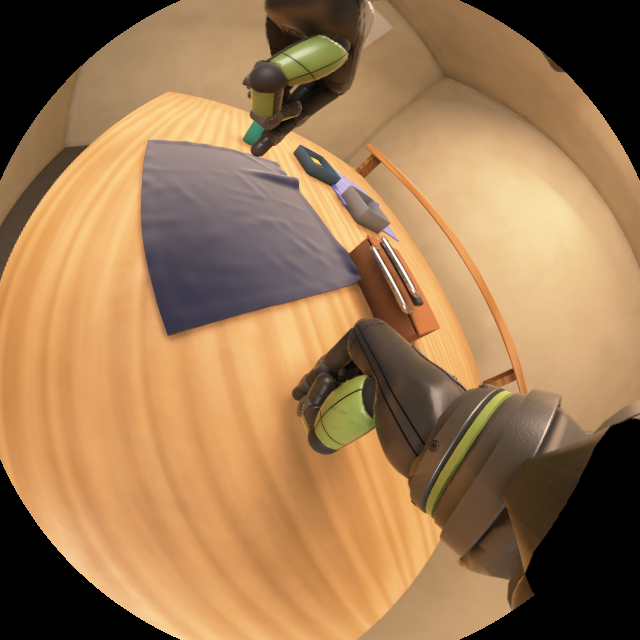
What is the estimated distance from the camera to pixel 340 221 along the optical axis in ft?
1.591

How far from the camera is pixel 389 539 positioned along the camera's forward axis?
0.158 meters

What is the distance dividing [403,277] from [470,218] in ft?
5.705

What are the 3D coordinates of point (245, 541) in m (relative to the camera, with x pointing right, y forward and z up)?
(-0.061, 0.094, -0.180)

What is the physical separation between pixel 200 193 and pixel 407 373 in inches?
12.96

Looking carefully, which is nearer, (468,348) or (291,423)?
(291,423)

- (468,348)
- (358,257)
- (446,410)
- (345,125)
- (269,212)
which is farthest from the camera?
(345,125)

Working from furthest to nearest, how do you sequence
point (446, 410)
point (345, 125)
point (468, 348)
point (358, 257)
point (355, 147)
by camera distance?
point (355, 147) > point (345, 125) > point (468, 348) > point (358, 257) > point (446, 410)

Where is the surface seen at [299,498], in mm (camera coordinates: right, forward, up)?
(-19, 143, -163)

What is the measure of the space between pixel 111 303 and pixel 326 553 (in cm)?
31.2

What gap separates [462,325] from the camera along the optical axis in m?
1.456

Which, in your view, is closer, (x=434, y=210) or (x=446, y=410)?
(x=446, y=410)

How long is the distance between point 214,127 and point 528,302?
2033 millimetres

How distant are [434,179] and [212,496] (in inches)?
90.68

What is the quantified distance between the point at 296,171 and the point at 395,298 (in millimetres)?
470

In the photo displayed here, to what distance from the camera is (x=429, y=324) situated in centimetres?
34.3

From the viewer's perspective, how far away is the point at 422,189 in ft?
5.155

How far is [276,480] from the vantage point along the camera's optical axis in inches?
5.61

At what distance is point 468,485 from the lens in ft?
0.111

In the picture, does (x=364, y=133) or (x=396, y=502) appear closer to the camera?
(x=396, y=502)

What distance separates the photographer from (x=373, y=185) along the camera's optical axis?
195.4cm

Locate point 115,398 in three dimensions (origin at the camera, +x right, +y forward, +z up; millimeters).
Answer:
(-150, 94, -58)

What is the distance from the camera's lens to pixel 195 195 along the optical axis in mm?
223
